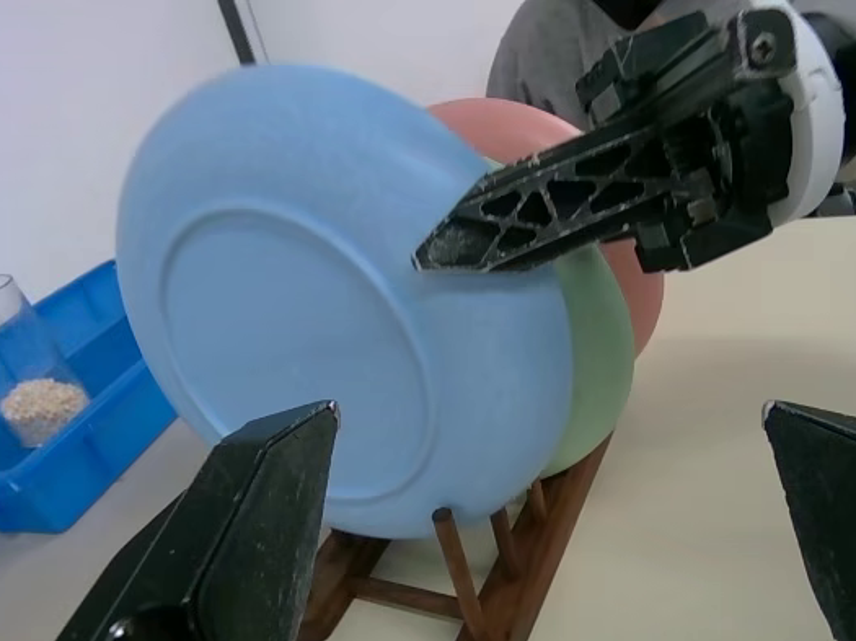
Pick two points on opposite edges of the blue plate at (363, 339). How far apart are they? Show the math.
Actual size: about 17.0 cm
Endpoints: (205, 87), (476, 519)
Size in the image = sqrt((476 - 205)^2 + (519 - 87)^2) = 510 px
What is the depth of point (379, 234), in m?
0.184
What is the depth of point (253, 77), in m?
0.186
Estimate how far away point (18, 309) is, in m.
0.481
